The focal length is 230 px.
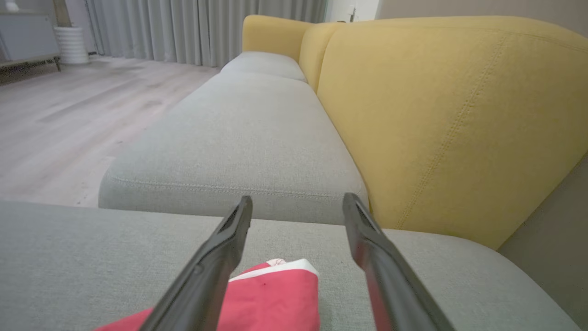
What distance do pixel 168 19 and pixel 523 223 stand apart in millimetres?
3807

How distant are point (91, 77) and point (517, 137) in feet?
9.670

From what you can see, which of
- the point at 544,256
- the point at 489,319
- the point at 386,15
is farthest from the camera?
the point at 386,15

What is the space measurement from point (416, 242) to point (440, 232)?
0.520ft

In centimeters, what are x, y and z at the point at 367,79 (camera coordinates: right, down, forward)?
(20.8, -29.9, 64.7)

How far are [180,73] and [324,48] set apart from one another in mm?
2046

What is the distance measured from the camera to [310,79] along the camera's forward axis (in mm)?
1464

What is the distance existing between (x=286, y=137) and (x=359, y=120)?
0.228 meters

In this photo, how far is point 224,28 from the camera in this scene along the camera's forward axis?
2.916 m

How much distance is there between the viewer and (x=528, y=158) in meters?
0.363

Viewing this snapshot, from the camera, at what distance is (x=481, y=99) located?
0.328 meters

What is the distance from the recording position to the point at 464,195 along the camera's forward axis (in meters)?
0.405

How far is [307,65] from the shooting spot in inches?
64.45

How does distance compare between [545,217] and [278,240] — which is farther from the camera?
[545,217]

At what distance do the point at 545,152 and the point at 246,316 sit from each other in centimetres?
51.3

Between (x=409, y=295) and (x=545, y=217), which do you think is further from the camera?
(x=545, y=217)

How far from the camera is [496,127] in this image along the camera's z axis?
0.336 metres

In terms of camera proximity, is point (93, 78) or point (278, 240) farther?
point (93, 78)

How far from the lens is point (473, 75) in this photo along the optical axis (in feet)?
1.083

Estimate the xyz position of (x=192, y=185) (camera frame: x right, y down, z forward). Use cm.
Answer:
(-19.4, 0.3, 43.0)

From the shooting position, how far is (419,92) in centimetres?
41.7

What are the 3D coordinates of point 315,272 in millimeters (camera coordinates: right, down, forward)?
(19, 79, 203)

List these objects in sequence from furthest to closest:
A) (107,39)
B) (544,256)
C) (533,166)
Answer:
(107,39), (544,256), (533,166)
